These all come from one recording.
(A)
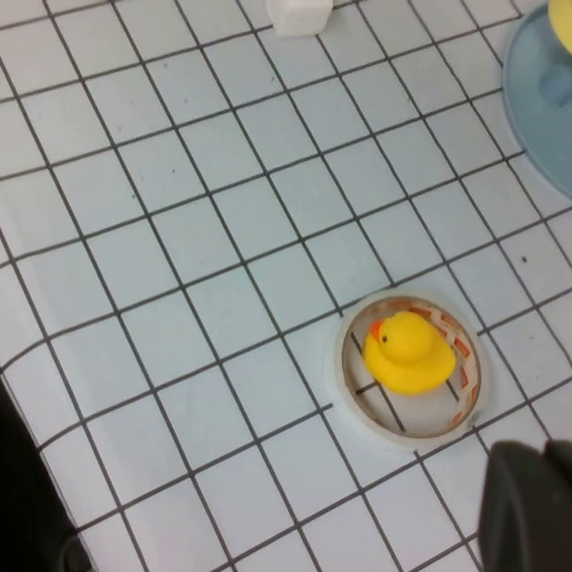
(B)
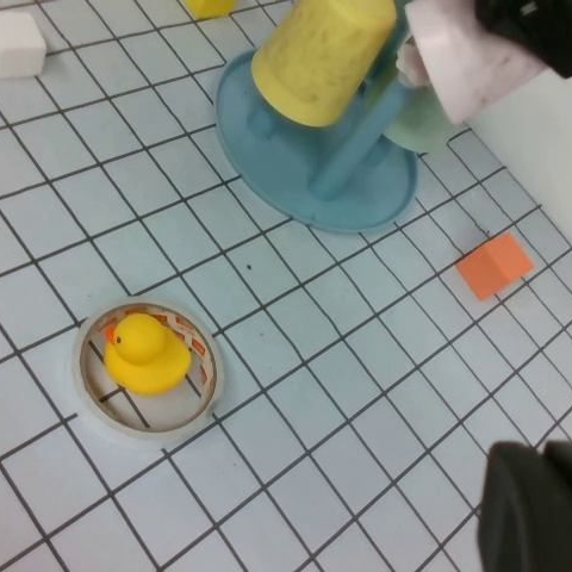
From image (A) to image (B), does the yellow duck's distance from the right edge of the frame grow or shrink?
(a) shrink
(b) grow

b

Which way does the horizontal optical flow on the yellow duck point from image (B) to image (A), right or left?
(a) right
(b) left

a

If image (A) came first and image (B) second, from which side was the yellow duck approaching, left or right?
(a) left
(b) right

b

